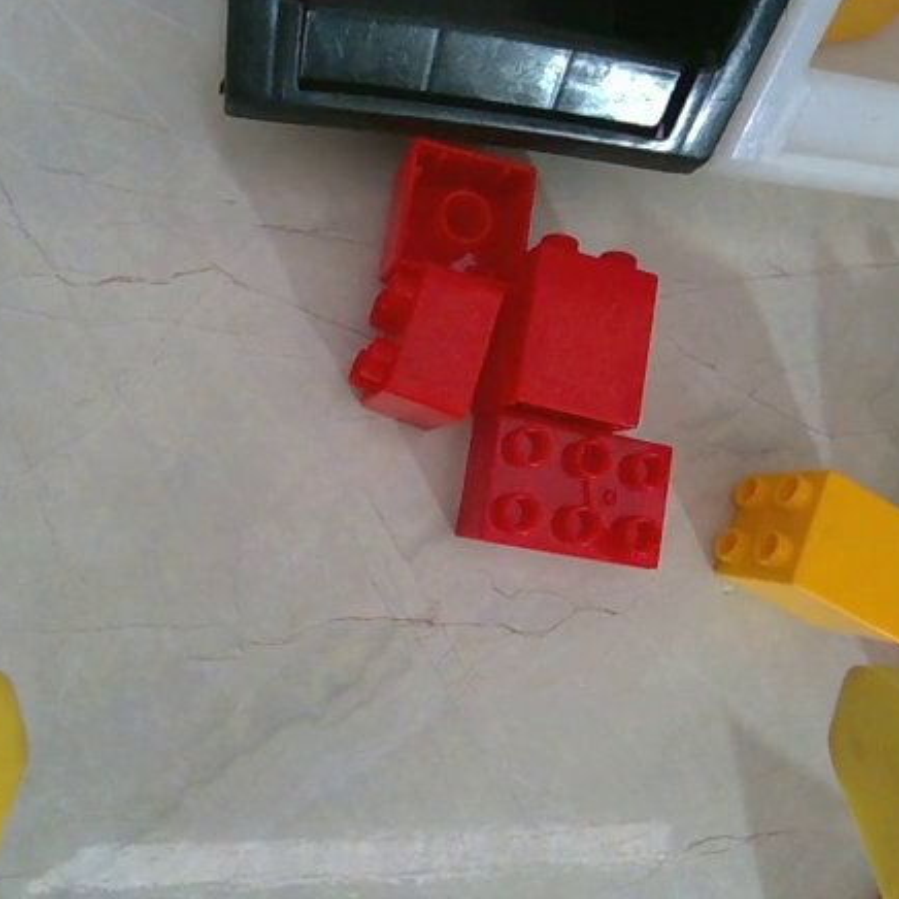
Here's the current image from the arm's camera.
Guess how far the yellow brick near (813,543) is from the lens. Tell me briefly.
About 199 mm.

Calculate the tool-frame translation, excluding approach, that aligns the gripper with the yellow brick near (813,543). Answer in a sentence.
To line the gripper up with the yellow brick near (813,543) in its own frame, it should move 97 mm right and 45 mm down.

